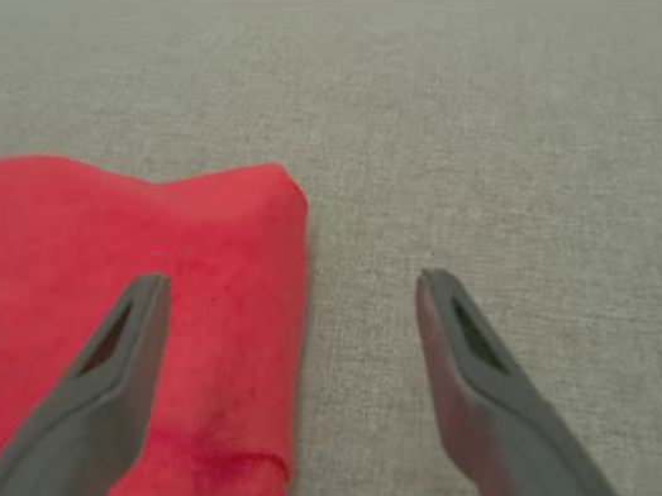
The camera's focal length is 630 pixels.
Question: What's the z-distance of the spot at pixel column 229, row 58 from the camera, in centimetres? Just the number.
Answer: 29

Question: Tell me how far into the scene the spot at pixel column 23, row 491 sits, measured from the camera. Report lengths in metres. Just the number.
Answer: 0.07

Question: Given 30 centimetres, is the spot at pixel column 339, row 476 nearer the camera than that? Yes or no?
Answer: Yes.

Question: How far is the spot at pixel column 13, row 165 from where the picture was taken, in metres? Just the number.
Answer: 0.19

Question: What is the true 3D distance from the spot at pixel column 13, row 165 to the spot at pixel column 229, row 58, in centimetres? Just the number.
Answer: 13

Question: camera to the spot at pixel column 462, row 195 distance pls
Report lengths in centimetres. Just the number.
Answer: 22

